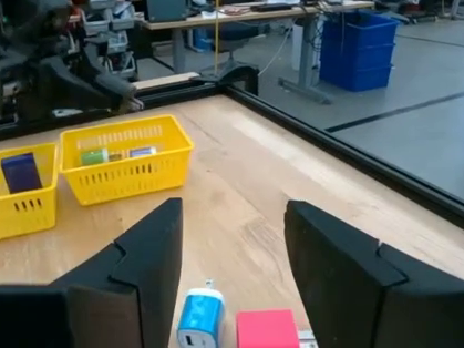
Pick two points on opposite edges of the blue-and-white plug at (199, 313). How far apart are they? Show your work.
True span ≈ 2.8 cm
Opposite edges: (183, 311), (223, 317)
Span in pixels = sqrt((223 - 183)^2 + (317 - 311)^2) = 40 px
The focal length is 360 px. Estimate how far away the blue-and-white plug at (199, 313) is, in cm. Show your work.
Distance from the camera = focal length * true span / span in pixels = 360 * 2.8 / 40 = 25.2 cm
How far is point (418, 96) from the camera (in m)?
2.896
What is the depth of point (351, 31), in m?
2.860
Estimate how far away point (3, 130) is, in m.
0.577
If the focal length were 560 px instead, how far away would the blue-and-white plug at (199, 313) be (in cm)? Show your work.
Distance from the camera = focal length * true span / span in pixels = 560 * 2.8 / 40 = 39.2 cm
